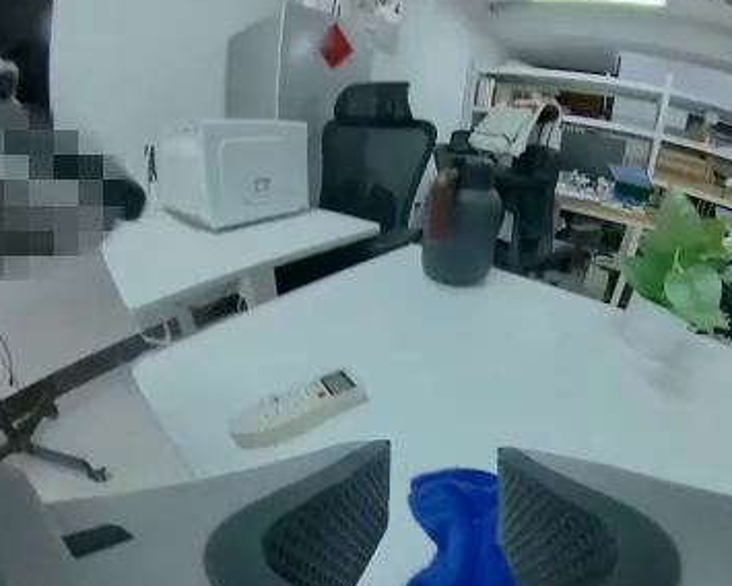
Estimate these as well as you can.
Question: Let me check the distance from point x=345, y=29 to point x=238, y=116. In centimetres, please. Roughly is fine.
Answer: 63 cm.

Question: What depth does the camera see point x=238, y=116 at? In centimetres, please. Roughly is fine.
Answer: 139 cm.

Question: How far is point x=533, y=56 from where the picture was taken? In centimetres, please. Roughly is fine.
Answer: 326 cm.

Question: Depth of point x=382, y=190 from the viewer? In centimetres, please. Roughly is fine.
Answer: 119 cm.

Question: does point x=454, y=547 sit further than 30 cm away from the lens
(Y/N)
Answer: N.

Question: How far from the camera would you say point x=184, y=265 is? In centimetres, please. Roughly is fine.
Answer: 60 cm.

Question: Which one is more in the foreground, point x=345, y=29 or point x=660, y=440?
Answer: Point x=660, y=440.

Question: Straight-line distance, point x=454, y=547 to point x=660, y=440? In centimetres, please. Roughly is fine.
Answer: 25 cm.

